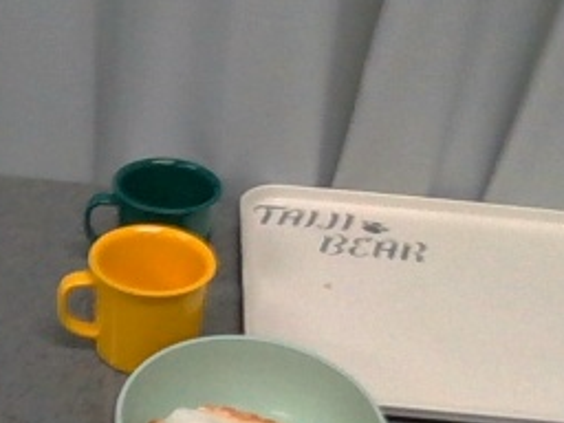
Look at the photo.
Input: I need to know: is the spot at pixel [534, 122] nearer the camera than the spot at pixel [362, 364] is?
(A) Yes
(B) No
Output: (B) No
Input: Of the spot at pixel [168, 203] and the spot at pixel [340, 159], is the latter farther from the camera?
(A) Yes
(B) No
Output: (A) Yes
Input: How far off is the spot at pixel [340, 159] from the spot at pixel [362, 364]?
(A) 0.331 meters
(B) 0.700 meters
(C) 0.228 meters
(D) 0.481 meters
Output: (C) 0.228 meters
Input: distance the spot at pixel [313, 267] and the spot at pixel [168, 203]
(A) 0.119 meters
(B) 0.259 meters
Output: (A) 0.119 meters
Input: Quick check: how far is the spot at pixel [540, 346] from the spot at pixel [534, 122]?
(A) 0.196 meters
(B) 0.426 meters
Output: (A) 0.196 meters
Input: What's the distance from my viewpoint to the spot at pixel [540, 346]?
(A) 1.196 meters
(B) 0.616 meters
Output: (B) 0.616 meters
